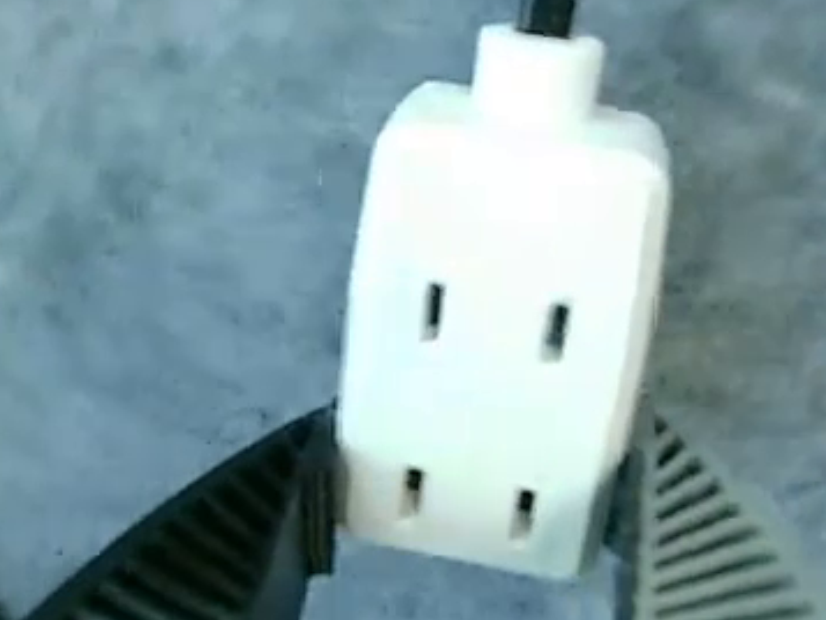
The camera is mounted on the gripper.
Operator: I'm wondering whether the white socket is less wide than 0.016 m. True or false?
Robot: false
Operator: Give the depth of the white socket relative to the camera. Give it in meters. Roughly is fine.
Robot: 0.11 m
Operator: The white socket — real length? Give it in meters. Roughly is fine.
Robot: 0.06 m
